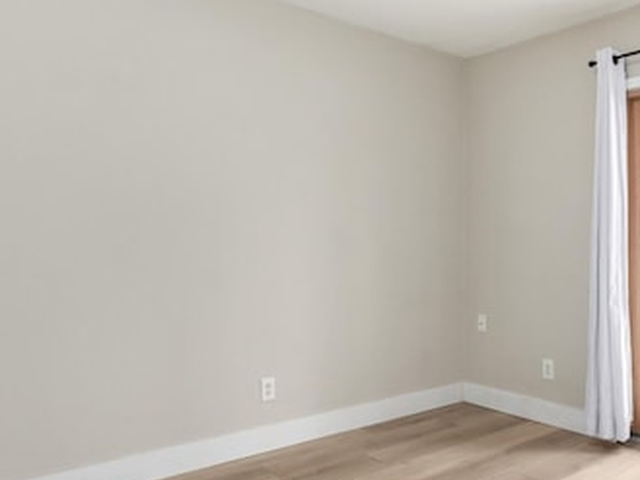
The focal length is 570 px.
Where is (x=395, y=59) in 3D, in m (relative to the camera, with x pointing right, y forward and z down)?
(0.52, 3.83, -1.22)

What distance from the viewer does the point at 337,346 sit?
3578 millimetres

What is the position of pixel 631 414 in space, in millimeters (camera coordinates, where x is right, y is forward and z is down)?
(1764, 2998, 1001)

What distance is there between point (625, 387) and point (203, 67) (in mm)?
2857

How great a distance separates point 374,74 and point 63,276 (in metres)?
2.13

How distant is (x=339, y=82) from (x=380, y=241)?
1038mm

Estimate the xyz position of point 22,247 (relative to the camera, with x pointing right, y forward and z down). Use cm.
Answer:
(-122, 273, 3)

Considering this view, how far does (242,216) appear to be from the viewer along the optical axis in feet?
10.7

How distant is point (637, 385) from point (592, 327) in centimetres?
46

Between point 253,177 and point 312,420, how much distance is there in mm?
1452

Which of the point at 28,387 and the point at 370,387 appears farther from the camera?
the point at 370,387

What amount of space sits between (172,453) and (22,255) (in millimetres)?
1164

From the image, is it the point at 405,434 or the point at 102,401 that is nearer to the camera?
the point at 102,401

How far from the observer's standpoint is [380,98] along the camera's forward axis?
12.3ft

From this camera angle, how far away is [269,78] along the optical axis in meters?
3.34

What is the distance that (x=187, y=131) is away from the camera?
122 inches

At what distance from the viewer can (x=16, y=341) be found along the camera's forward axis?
8.91 ft

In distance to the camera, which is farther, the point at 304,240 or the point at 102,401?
the point at 304,240

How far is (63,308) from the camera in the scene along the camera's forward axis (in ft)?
9.22

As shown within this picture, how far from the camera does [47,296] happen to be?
9.11 feet

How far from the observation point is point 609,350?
9.75 ft
